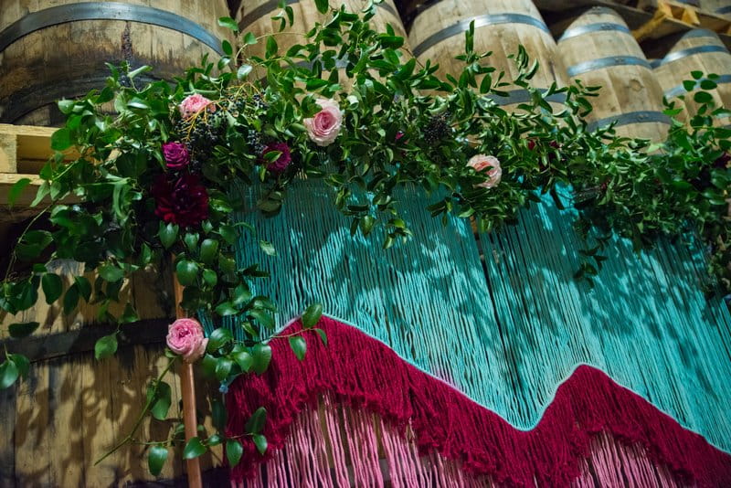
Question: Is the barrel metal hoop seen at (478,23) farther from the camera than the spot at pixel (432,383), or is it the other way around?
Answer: The barrel metal hoop seen at (478,23)

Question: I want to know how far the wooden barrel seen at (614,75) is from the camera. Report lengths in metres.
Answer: About 4.45 meters

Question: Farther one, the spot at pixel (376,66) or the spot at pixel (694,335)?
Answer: The spot at pixel (694,335)

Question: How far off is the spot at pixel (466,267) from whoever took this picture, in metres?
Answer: About 3.00 meters

